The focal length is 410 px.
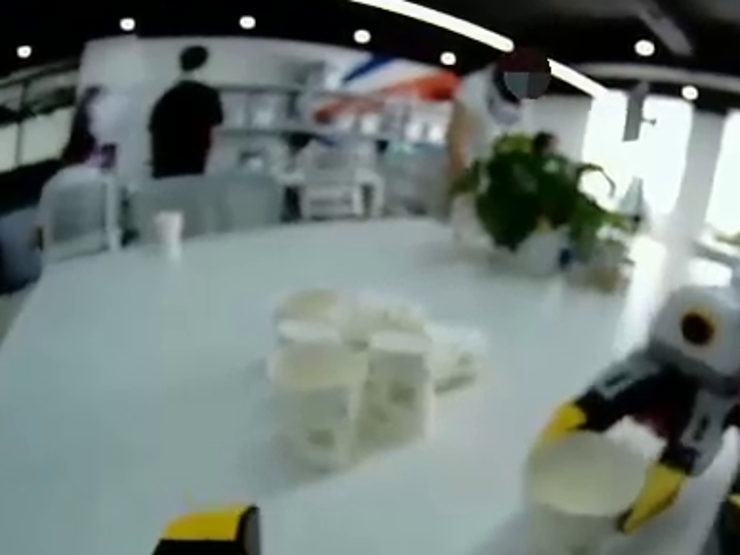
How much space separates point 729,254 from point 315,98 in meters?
4.92

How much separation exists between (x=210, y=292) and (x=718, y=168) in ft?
18.40

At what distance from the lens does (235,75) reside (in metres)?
4.48

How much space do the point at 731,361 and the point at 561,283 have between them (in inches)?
25.71

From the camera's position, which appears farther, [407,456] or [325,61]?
[325,61]

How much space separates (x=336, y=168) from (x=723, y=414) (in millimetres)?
3273

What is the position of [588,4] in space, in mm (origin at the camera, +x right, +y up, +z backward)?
(1874, 2849, -2969)

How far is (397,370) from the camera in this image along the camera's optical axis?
0.31m

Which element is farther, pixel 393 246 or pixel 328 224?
pixel 328 224

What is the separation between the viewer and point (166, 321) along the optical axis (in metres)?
0.55

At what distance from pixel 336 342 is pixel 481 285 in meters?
0.48

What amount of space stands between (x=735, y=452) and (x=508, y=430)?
10.22 inches

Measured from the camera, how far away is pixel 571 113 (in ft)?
16.44

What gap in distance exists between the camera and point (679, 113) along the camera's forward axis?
3963 mm

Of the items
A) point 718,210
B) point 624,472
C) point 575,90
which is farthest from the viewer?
point 575,90

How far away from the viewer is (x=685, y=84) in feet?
11.80

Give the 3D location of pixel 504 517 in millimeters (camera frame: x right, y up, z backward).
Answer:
(87, -169, -238)

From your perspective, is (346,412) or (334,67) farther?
(334,67)

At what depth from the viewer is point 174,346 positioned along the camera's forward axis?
1.565 feet

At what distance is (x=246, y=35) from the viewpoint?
4381 millimetres

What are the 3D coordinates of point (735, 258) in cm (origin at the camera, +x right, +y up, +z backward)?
(274.7, 26.6, -220.1)

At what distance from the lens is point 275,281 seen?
0.72m

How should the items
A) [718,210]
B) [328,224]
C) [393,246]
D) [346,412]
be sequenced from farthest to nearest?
[718,210] → [328,224] → [393,246] → [346,412]
